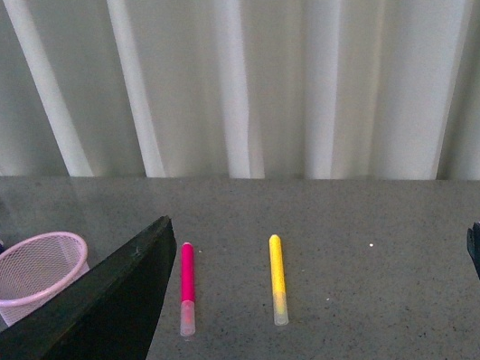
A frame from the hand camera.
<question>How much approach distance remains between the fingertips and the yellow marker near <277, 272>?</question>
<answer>23.8 centimeters</answer>
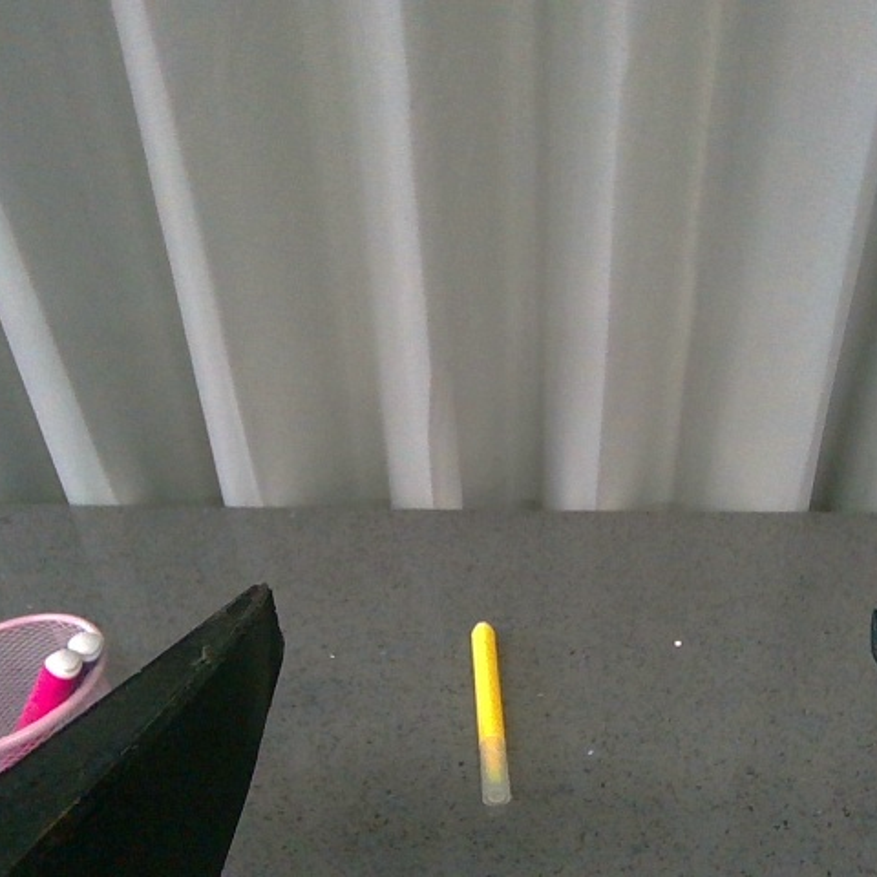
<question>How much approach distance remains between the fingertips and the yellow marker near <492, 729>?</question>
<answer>21.5 centimeters</answer>
